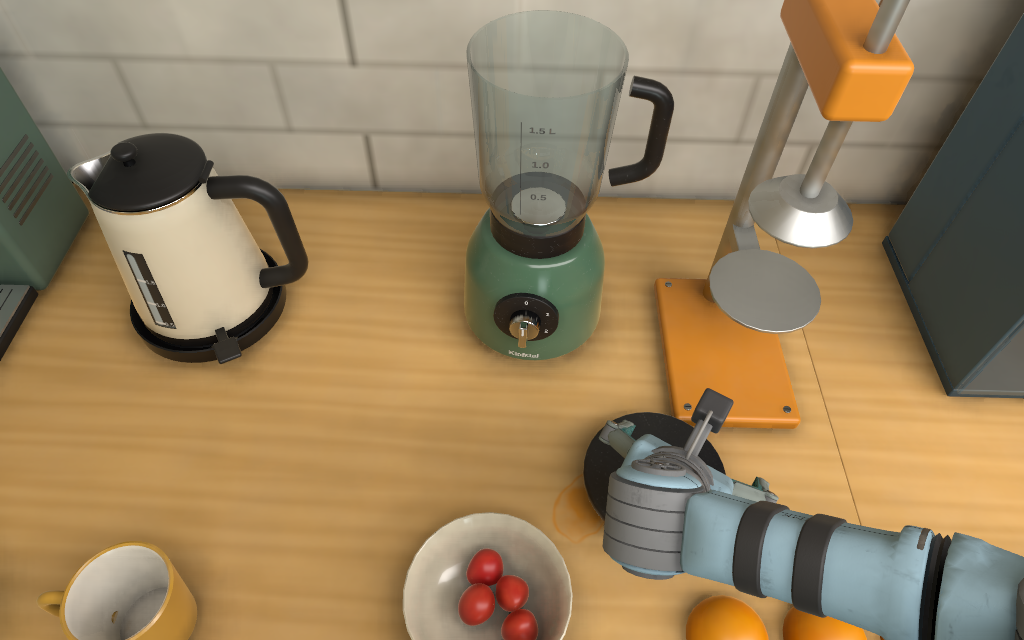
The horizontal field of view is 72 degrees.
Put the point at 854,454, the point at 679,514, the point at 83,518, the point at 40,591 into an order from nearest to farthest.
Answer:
the point at 679,514 → the point at 40,591 → the point at 83,518 → the point at 854,454

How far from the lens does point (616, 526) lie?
44.8cm

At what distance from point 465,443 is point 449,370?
3.88 inches

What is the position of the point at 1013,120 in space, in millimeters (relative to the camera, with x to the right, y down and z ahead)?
(512, -204, 716)

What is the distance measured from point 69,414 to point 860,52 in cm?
84.5

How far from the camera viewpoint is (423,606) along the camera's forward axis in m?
0.64

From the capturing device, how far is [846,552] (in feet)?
1.21

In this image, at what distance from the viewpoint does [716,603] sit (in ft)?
2.10

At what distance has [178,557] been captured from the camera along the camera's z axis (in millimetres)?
684

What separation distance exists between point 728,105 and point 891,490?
496 mm

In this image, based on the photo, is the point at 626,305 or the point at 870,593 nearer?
the point at 870,593

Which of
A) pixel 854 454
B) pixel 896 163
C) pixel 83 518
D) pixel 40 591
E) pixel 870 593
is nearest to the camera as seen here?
pixel 870 593

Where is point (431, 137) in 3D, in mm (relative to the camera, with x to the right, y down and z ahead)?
(-108, -246, 944)

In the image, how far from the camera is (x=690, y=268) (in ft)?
3.06

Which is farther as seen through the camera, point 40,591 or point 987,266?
point 987,266

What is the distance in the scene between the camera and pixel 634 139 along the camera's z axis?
939 millimetres

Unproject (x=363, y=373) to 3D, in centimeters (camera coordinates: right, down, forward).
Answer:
(-17.4, 6.3, 82.1)

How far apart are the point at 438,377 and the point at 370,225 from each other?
0.28 metres

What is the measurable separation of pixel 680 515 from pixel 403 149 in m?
0.68

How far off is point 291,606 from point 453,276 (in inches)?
17.19

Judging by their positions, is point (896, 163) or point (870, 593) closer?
point (870, 593)

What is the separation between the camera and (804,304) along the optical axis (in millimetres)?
688

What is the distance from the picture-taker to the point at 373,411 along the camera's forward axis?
2.590 feet
